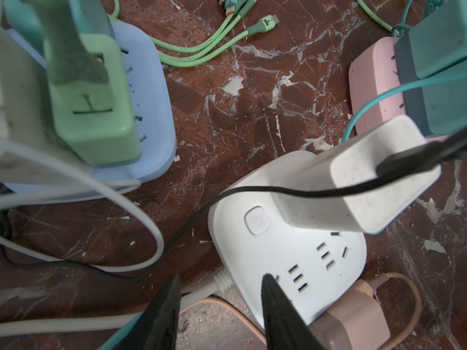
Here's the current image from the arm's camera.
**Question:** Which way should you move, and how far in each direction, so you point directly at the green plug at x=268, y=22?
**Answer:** Needs 4.5cm to the right and 12.3cm up to point at the green plug at x=268, y=22.

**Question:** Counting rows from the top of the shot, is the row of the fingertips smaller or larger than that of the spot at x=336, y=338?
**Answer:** The row number is smaller for the fingertips.

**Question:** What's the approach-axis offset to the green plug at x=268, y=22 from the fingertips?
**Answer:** 15.4cm forward.

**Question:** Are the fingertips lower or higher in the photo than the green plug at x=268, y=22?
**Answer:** In the photo, the fingertips appear lower than the green plug at x=268, y=22.

